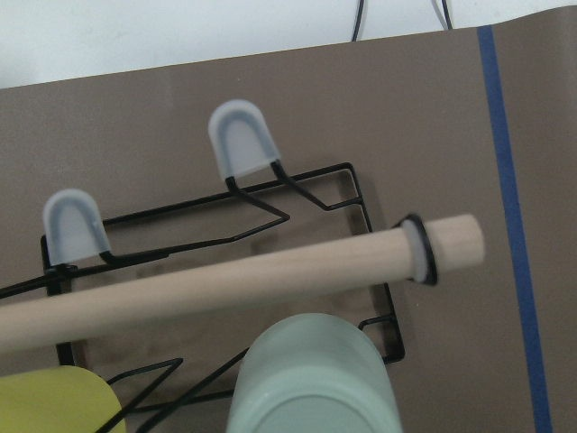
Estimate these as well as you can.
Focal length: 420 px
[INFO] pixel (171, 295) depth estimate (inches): 4.5
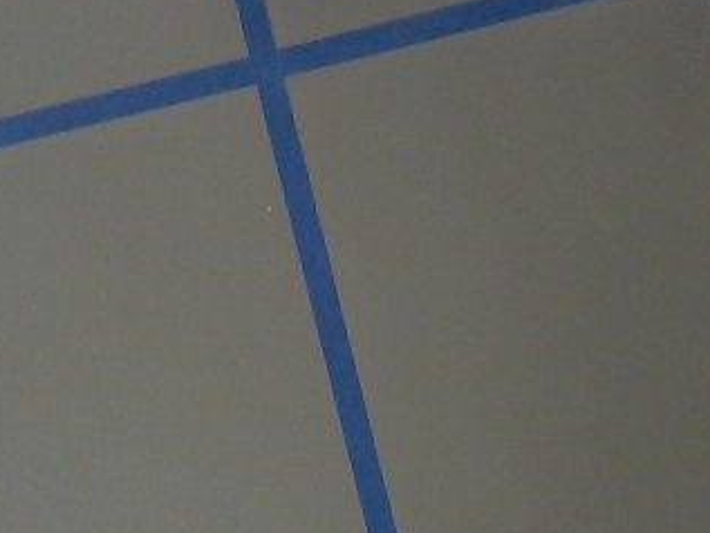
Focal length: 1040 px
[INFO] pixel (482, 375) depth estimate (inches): 14.4
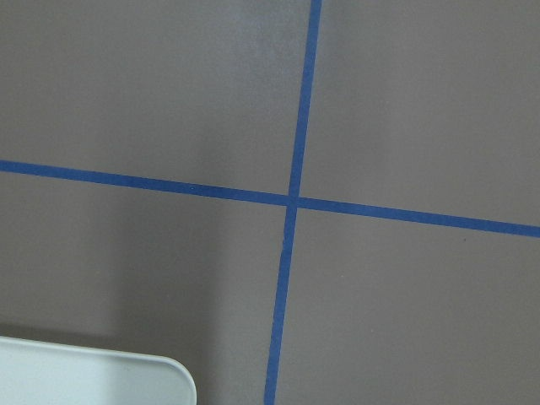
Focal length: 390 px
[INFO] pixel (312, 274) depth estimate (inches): 14.2
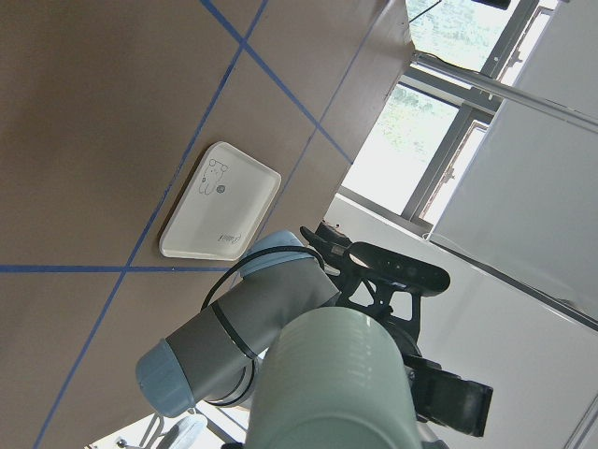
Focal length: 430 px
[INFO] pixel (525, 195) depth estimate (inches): 92.6
